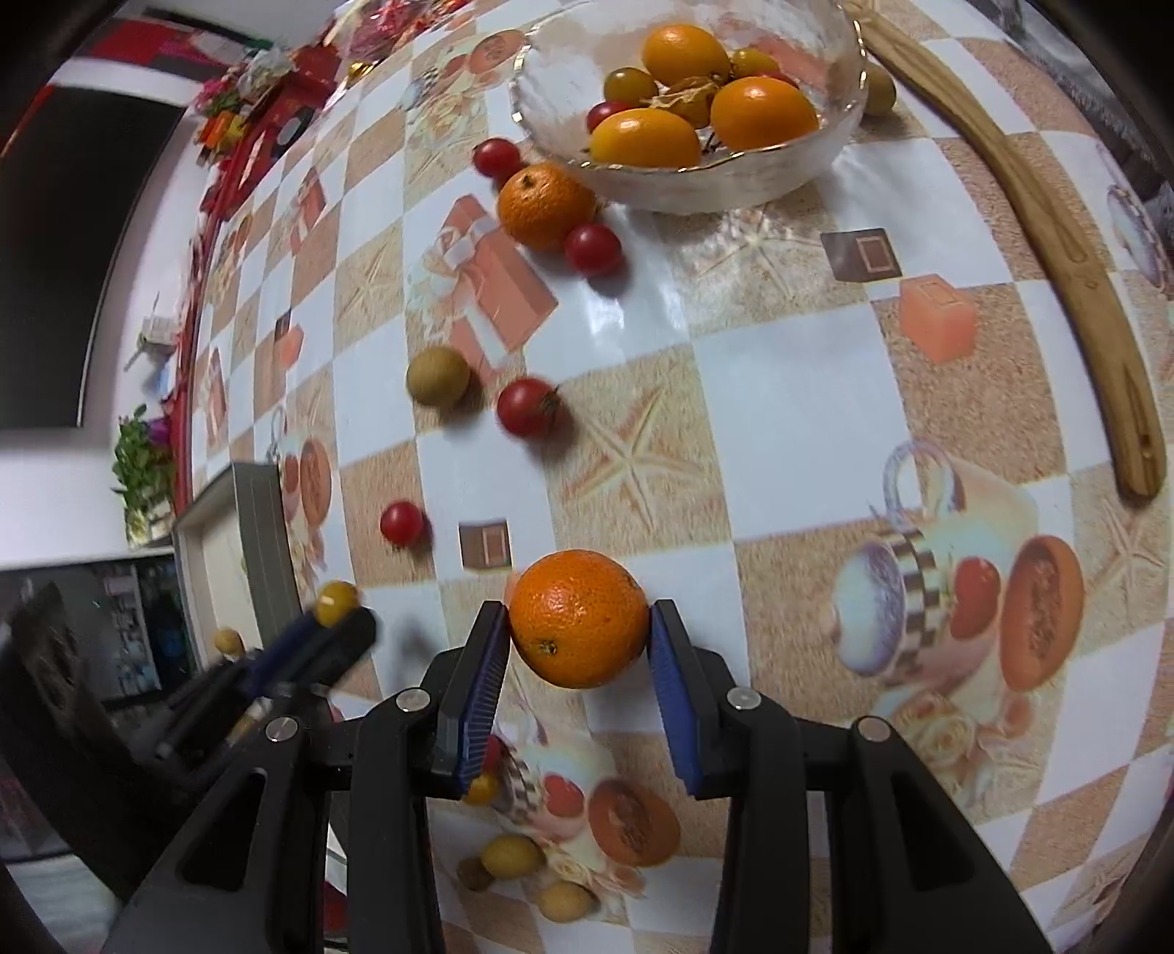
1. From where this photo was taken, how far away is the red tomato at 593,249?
approximately 0.14 m
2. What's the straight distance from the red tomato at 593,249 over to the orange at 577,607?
approximately 0.12 m
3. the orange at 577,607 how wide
approximately 0.03 m
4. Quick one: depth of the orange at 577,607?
approximately 0.11 m
